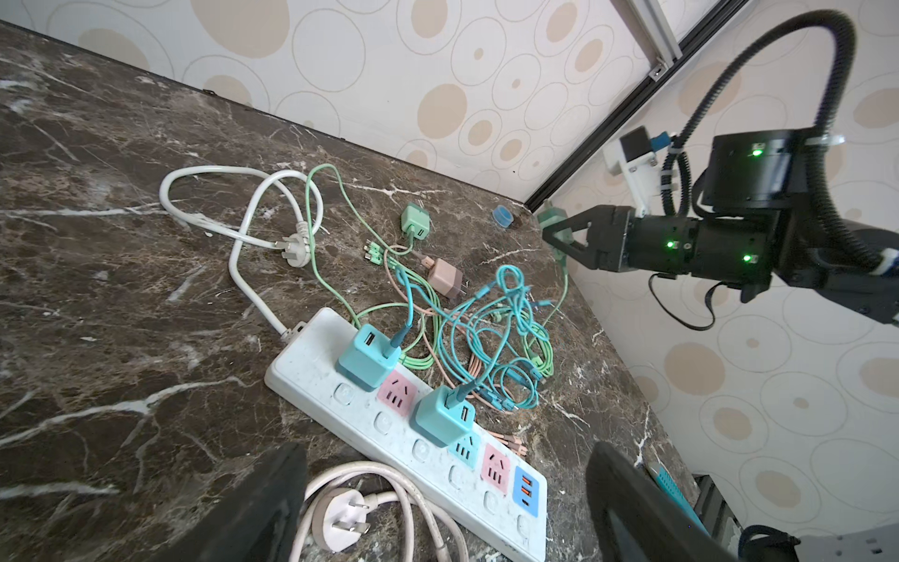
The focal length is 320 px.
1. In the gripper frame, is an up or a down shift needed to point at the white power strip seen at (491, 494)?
down
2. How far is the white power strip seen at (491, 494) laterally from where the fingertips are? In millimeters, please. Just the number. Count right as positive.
46
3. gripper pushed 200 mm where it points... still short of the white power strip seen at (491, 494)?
No
